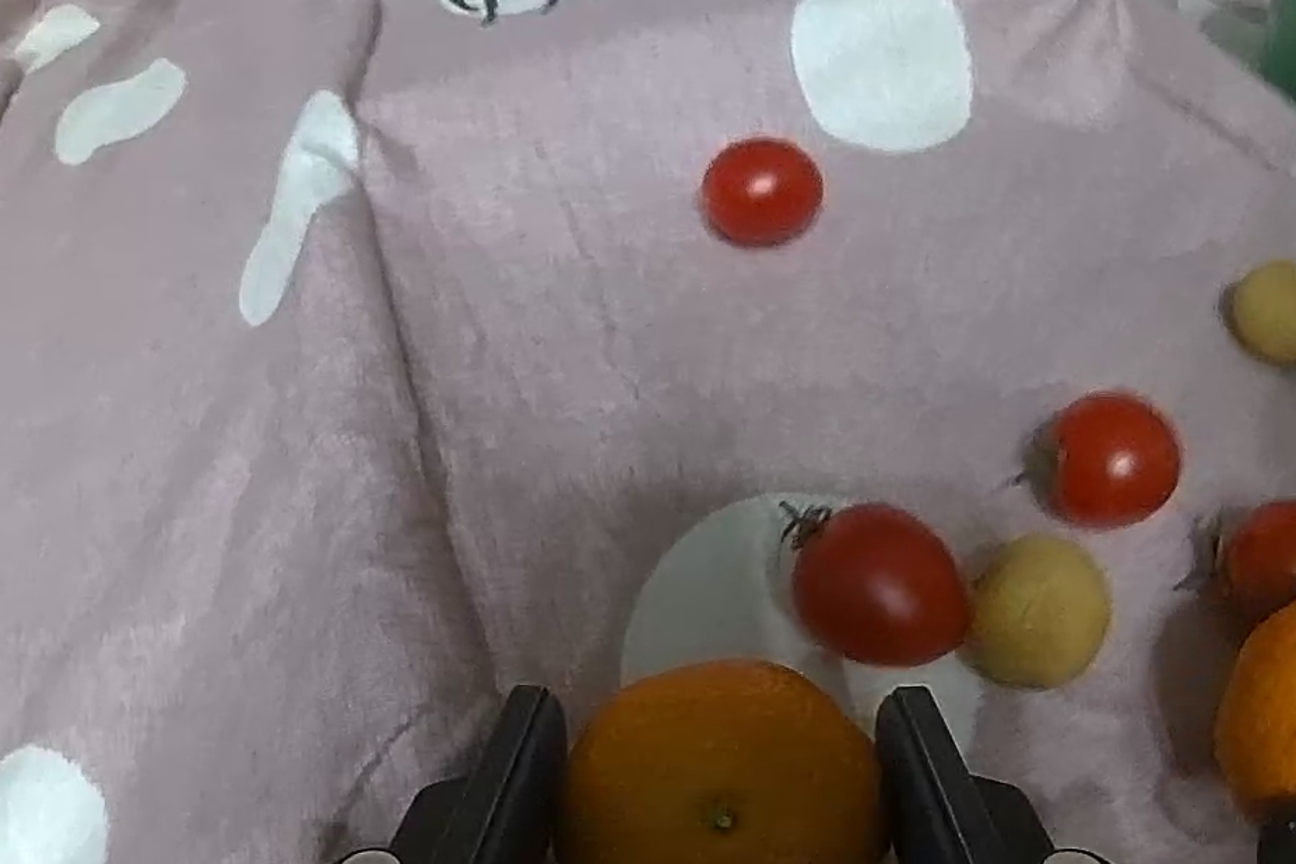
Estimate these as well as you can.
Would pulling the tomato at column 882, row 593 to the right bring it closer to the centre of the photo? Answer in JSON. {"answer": "no"}
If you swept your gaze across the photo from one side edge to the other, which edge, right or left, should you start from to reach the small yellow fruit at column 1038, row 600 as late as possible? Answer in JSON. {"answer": "left"}
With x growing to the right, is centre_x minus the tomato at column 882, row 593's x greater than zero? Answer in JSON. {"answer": "no"}
